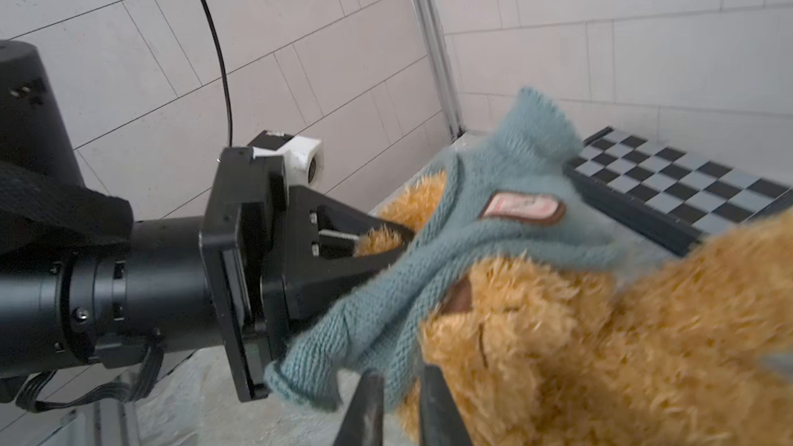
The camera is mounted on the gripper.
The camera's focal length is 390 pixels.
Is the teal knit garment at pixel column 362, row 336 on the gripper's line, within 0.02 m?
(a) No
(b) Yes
a

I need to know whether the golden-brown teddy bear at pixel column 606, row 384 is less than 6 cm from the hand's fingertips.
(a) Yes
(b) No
b

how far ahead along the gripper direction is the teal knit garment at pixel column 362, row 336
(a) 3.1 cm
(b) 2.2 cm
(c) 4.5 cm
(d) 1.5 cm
c

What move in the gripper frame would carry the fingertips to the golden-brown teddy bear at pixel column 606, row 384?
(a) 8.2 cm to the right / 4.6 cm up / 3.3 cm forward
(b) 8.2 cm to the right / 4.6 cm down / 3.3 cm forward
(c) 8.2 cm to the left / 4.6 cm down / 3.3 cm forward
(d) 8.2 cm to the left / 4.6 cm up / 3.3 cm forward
b

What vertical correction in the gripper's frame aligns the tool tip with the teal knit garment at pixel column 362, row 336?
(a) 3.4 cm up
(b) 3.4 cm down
b

